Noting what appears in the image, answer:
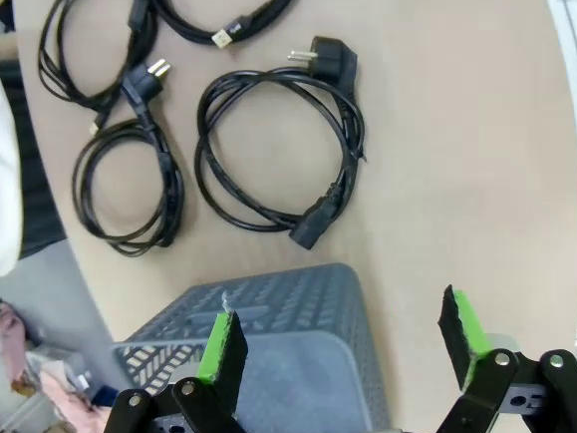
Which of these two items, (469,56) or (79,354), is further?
(79,354)

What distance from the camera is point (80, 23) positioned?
335mm

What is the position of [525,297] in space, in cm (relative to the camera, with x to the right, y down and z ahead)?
(23.8, 8.0, 30.2)

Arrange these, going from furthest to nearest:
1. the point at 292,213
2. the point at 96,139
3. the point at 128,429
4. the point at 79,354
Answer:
1. the point at 79,354
2. the point at 96,139
3. the point at 292,213
4. the point at 128,429

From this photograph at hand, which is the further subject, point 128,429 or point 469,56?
point 469,56

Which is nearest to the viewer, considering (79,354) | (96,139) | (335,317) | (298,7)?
(335,317)

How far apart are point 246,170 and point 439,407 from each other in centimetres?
35.0

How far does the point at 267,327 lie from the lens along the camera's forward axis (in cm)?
24.3

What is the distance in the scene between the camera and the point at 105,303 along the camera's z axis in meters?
0.450

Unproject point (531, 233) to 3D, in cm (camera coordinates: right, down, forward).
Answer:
(22.7, 1.5, 28.5)

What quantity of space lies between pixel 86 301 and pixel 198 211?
185.5 centimetres

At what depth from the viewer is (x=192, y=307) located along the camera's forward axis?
1.066ft

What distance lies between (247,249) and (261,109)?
0.139 metres

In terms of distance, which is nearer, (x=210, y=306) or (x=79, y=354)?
(x=210, y=306)

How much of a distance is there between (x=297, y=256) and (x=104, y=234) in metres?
0.224

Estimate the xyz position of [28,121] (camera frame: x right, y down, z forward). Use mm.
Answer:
(-387, -145, 428)

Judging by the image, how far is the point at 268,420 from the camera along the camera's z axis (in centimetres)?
43.0

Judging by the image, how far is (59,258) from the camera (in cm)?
177.4

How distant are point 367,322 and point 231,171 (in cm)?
19.9

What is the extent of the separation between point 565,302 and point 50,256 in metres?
2.270

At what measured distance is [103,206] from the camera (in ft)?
1.304

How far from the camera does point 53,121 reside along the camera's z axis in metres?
0.383

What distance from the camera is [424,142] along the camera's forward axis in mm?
290
